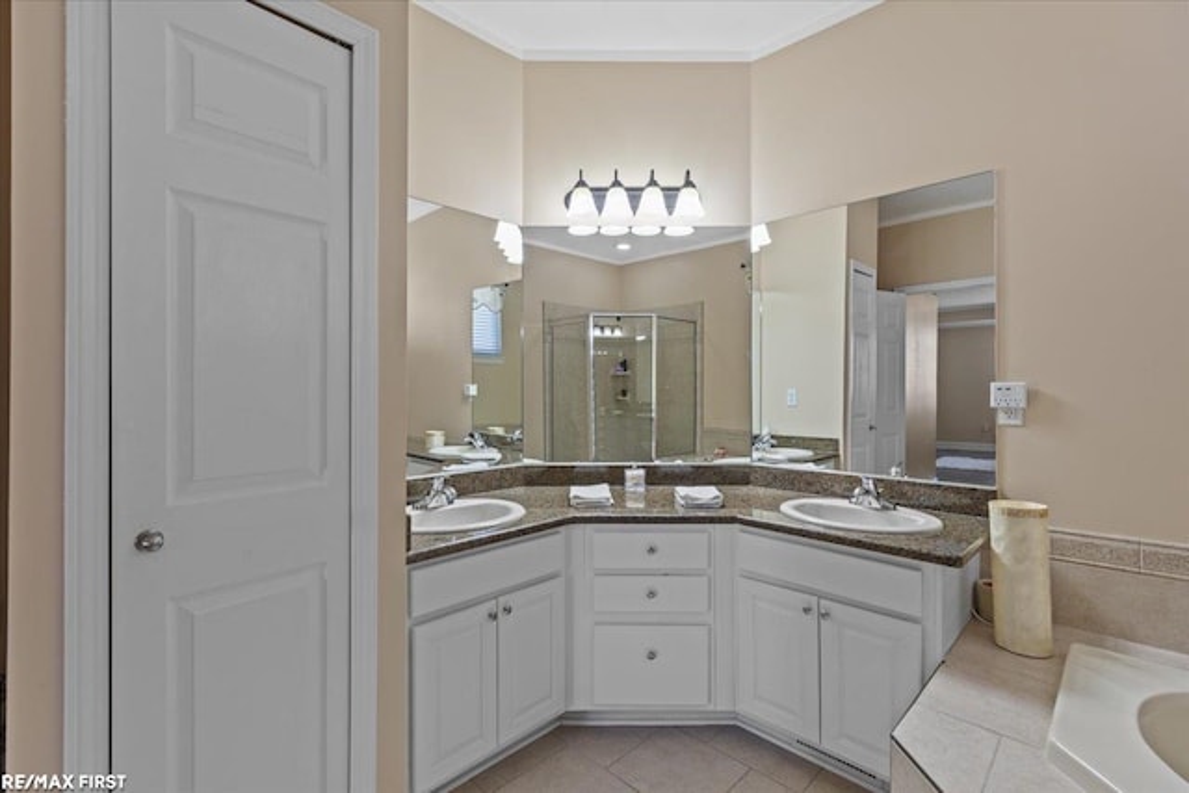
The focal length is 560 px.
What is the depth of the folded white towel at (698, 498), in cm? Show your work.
Opposite edges: (674, 497), (723, 497)
Physical size ≈ 18.5 cm
Size in pixels = 723 - 674 = 49 px
Depth = focal length * physical size / size in pixels = 560 * 18.5 / 49 = 211.4 cm
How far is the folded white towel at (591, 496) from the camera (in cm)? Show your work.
Opposite edges: (568, 496), (612, 495)
Physical size ≈ 17.2 cm
Size in pixels = sqrt((612 - 568)^2 + (496 - 495)^2) = 44 px
Depth = focal length * physical size / size in pixels = 560 * 17.2 / 44 = 218.9 cm
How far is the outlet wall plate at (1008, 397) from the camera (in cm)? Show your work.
Opposite edges: (989, 395), (1027, 395)
Physical size ≈ 12.4 cm
Size in pixels = 1027 - 989 = 38 px
Depth = focal length * physical size / size in pixels = 560 * 12.4 / 38 = 182.7 cm
